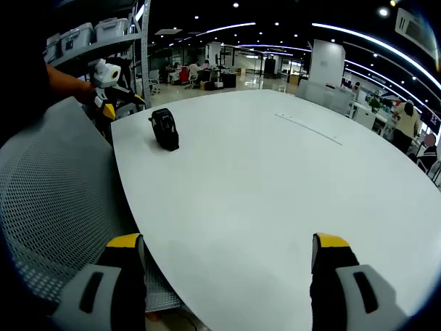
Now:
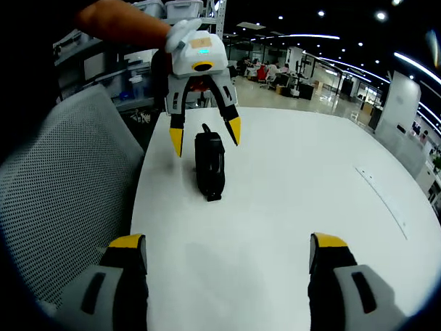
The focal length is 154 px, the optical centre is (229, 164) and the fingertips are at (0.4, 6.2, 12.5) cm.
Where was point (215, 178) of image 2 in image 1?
[170, 136]
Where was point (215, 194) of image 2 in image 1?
[173, 145]
